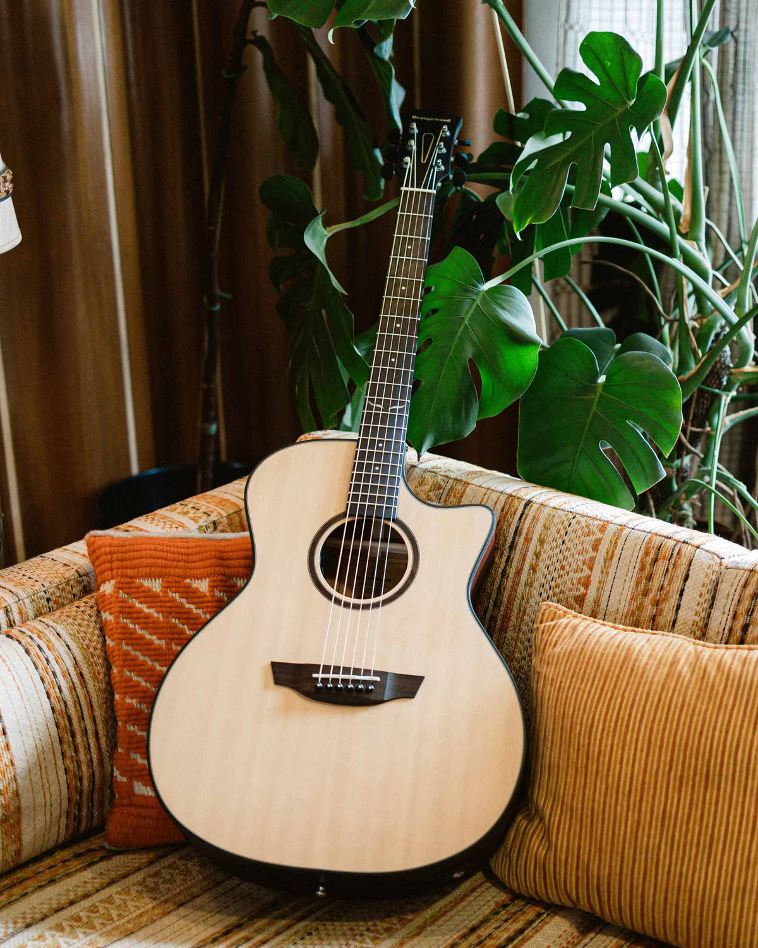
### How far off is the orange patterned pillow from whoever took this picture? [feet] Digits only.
5.2

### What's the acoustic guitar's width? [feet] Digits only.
1.2

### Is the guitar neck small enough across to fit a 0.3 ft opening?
yes

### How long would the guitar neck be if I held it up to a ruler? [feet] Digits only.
1.4

